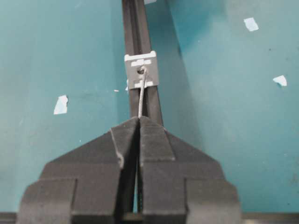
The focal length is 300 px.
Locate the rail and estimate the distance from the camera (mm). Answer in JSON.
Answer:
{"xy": [136, 28], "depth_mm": 245}

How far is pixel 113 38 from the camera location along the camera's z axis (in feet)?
0.955

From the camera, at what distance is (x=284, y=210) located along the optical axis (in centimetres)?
18.6

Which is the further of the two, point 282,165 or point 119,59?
point 119,59

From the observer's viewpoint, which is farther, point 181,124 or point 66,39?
point 66,39

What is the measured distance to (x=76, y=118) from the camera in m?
0.239

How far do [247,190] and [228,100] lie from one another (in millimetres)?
74

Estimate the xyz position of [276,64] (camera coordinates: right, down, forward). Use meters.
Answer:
(0.108, -0.043, 0.255)

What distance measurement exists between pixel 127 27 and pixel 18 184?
14.3 cm

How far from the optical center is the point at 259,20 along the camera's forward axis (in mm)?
289

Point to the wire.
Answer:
(141, 96)

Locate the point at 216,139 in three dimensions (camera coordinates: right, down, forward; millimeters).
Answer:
(49, 17, 218)

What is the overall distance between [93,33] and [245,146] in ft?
0.590

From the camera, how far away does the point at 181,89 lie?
0.248 meters

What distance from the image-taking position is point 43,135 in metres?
0.233

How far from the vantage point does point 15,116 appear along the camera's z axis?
24.5 cm

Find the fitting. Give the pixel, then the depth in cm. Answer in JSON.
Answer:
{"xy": [140, 70], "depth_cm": 19.0}

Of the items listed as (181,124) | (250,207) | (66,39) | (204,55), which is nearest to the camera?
(250,207)

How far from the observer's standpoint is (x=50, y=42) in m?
0.295

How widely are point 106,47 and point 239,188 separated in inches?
6.78
